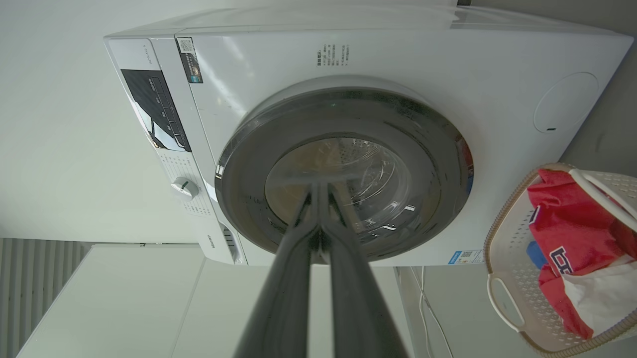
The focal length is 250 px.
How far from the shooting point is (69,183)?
135.2cm

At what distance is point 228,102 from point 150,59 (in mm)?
132

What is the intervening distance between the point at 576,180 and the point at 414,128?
0.786ft

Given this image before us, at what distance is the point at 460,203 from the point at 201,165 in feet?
1.722

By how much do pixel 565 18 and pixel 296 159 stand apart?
63.7 centimetres

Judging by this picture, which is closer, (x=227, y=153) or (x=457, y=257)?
(x=227, y=153)

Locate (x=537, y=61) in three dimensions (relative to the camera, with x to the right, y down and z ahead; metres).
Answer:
(0.345, -0.178, 0.365)

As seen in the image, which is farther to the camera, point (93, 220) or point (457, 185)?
point (93, 220)

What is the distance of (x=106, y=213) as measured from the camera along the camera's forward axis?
1506mm

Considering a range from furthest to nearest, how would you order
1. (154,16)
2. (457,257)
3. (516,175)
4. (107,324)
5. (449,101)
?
(107,324)
(154,16)
(457,257)
(516,175)
(449,101)

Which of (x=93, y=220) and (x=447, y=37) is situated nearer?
(x=447, y=37)

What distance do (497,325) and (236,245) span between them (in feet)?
2.651

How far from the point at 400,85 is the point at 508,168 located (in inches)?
12.32

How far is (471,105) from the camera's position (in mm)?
409

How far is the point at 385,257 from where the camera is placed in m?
0.633

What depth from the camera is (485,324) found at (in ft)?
2.500

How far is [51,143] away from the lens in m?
1.180

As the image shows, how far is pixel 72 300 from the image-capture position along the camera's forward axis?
54.50 inches

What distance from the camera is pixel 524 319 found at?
44.5cm

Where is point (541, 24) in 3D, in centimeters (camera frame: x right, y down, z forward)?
(35.3, -23.8, 36.3)

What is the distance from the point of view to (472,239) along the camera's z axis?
2.109ft

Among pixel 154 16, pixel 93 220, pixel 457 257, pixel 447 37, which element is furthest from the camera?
pixel 93 220

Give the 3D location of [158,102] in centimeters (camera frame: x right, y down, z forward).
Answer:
(-27.8, -13.0, 42.4)
